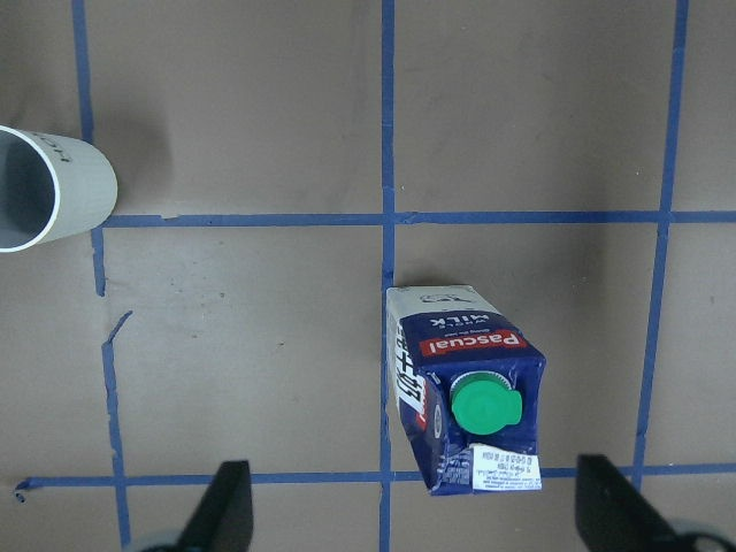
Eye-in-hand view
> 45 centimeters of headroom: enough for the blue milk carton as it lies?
yes
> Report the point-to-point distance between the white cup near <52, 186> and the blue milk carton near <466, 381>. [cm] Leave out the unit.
37.8
